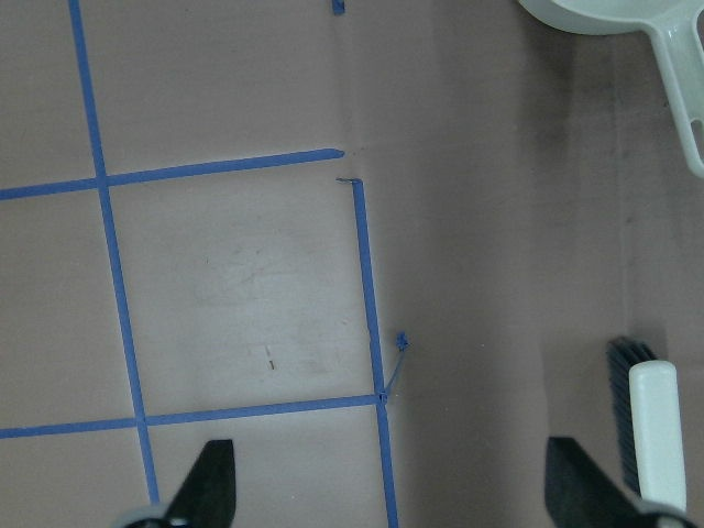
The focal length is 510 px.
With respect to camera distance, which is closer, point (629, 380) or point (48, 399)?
point (629, 380)

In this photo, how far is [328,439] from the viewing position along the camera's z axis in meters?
0.507

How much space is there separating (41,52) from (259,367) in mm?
362

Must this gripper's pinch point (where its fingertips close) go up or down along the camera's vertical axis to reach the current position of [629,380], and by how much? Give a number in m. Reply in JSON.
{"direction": "down", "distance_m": 0.041}

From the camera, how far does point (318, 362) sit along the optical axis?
49.8cm

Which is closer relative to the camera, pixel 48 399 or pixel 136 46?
pixel 136 46

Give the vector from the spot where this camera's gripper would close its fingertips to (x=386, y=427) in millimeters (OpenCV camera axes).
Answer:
(19, 101, 342)

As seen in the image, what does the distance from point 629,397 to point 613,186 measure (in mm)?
195

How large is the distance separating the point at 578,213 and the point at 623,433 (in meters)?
0.217

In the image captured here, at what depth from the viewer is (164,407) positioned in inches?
20.08

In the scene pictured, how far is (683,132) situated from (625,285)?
153 millimetres

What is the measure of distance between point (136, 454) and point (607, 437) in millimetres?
468

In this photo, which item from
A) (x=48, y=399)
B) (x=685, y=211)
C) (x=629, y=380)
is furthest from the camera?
(x=48, y=399)

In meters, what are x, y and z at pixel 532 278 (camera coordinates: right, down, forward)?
(0.168, 0.012, 0.480)

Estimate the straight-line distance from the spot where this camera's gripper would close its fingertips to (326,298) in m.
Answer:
0.334

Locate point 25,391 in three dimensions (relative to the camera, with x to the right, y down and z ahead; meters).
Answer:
(-0.332, 0.126, 0.513)

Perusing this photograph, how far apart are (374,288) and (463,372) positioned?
0.389ft

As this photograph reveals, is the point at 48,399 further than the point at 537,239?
Yes

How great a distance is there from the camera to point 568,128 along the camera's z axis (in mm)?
464

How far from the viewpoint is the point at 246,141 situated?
477mm

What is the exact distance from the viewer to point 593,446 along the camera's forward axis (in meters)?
0.496

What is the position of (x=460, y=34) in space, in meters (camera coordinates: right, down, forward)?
(0.095, -0.209, 0.459)

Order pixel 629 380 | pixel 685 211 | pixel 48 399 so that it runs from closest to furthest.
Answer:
1. pixel 629 380
2. pixel 685 211
3. pixel 48 399

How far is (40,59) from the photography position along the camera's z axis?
1.564ft

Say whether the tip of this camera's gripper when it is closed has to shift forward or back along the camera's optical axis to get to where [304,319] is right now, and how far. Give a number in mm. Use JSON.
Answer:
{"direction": "forward", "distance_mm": 334}

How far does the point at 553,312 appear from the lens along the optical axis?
0.483 metres

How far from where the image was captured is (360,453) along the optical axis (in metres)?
0.507
